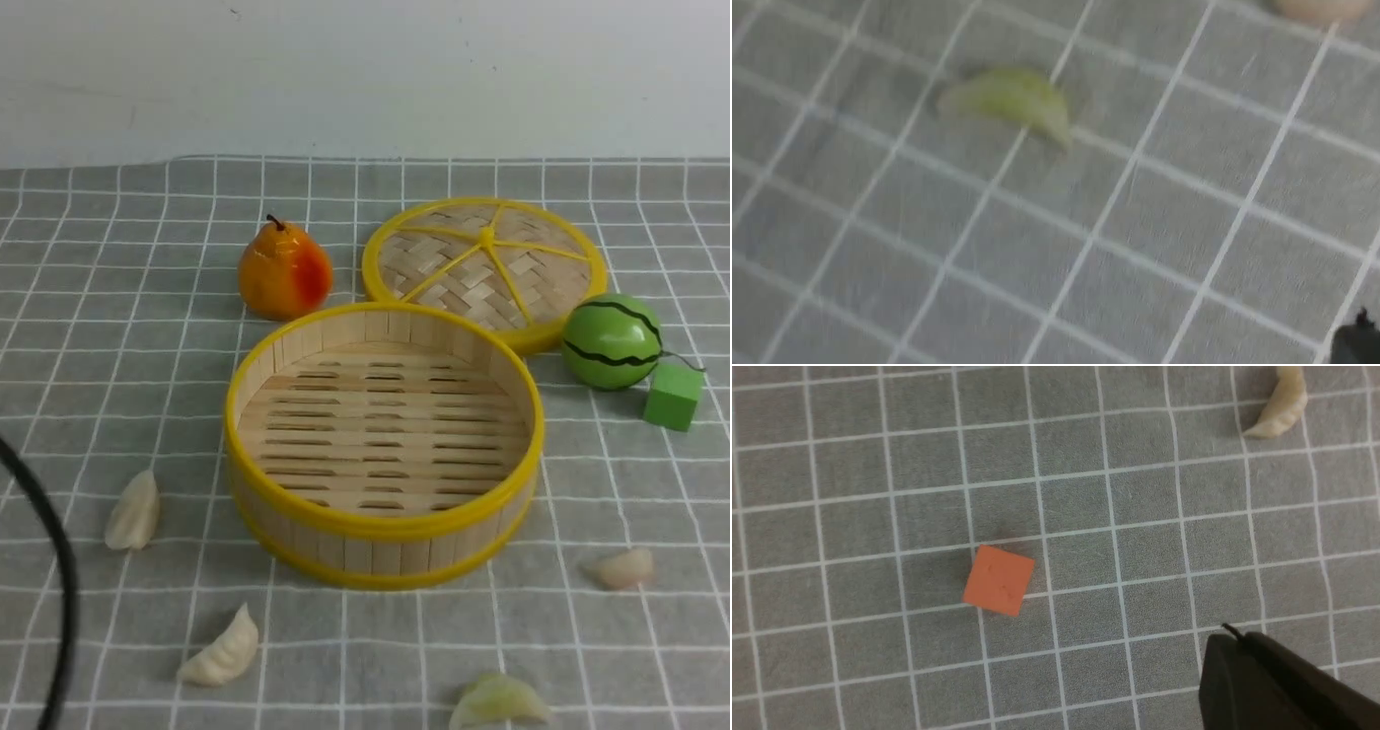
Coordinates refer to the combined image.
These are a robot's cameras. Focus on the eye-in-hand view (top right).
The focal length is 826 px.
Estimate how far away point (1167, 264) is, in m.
0.328
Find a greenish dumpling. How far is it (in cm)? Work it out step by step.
Position in the image: (1009, 104)
Opposite edges: (963, 81), (1069, 117)
Size in pixels = sqrt((1069 - 963)**2 + (117 - 81)**2) = 112 px
Real size ~ 4.6 cm
Distance = focal length * real size / size in pixels = 826 * 4.6 / 112 = 33.9 cm
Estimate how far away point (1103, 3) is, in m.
0.360
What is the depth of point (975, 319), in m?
0.337
